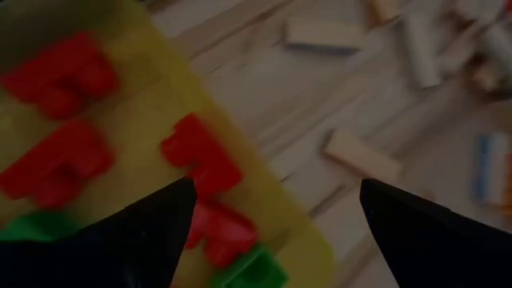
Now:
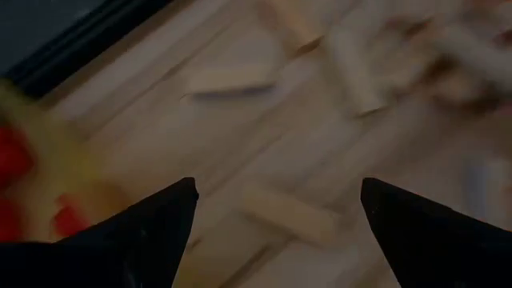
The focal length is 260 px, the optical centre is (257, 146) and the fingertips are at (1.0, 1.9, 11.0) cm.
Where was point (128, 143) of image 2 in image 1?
[224, 79]
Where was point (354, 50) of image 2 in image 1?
[424, 33]
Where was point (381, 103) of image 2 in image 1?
[438, 81]
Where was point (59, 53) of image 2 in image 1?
out of view
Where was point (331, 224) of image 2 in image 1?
[395, 170]
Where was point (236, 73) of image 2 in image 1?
[333, 32]
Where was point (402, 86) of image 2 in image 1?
[453, 70]
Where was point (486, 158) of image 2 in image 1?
[494, 132]
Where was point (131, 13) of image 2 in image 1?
out of view
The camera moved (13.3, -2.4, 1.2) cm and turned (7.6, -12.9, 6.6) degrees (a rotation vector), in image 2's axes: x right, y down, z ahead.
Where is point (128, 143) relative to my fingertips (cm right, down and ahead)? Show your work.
Match in image 1: (224, 79)
Lens distortion: small
Without the rotation = (224, 79) rotated by (-7.6, 12.9, -6.6) degrees = (278, 116)
Shift in x = 278 - 128 = 150 px
Pixels from centre = 278 - 257 = 21 px
Depth = (focal length * move right - pixels from centre * move ahead) / shift = (260 * 13.3 - 21 * 1.2) / 150 = (3458 - 25.2) / 150 = 3432.8 / 150 = 22.9 cm
Right of the camera ~ -11.5 cm
Down from the camera ~ -0.2 cm
Offset = (right, down, depth) - fingertips = (-11.5, -0.2, 22.9) - (1.0, 1.9, 11.0) = (-12.5, -2.1, 11.9) cm
Between the fingers? no
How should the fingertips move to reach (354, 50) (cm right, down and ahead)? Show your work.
Match in image 1: (424, 33)
Lens distortion: small
Without the rotation = (424, 33) rotated by (-7.6, 12.9, -6.6) degrees = (493, 31)
Shift in x = 493 - 354 = 139 px
Pixels from centre = 493 - 257 = 236 px
Depth = (focal length * move right - pixels from centre * move ahead) / shift = (260 * 13.3 - 236 * 1.2) / 139 = (3458 - 283.2) / 139 = 3174.8 / 139 = 22.8 cm
Right of the camera = (x - centre x) * depth / focal length = (354 - 257) * 22.8 / 260 = 8.5 cm
Down from the camera = (y - centre y) * depth / focal length = (50 - 146) * 22.8 / 260 = -8.4 cm
Offset = (right, down, depth) - fingertips = (8.5, -8.4, 22.8) - (1.0, 1.9, 11.0) = (7.5, -10.3, 11.8) cm
Between the fingers? no
